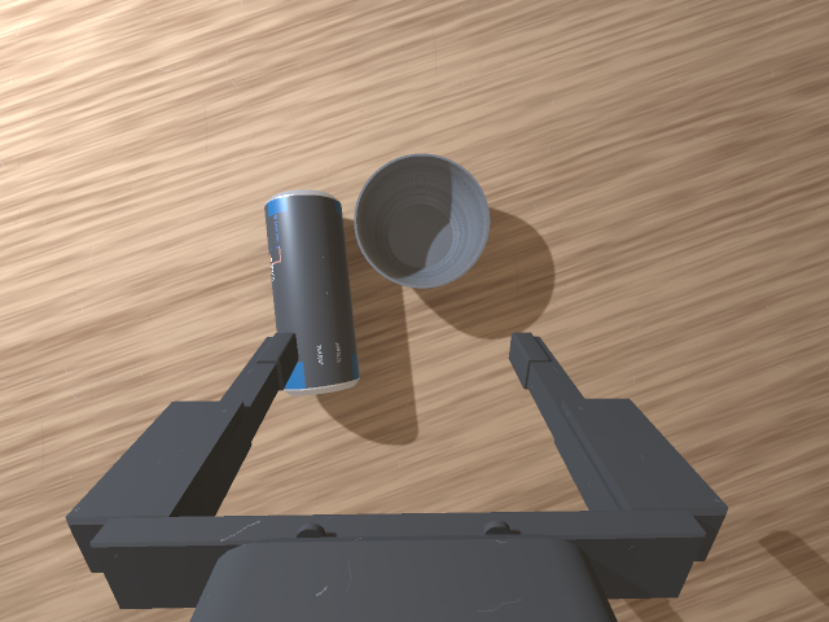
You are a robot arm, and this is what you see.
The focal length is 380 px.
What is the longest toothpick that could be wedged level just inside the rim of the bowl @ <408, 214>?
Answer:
3.4 inches
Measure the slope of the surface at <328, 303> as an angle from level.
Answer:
34 deg
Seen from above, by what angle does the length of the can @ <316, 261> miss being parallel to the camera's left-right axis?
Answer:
83 deg
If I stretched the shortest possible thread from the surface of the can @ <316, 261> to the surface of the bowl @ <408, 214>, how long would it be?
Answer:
0.5 inches
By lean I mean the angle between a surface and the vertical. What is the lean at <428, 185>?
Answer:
31 deg
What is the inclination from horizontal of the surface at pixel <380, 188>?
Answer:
71 deg
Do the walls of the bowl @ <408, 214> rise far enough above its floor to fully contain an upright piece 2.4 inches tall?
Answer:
No
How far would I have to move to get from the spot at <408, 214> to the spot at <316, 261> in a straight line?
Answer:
3.5 inches
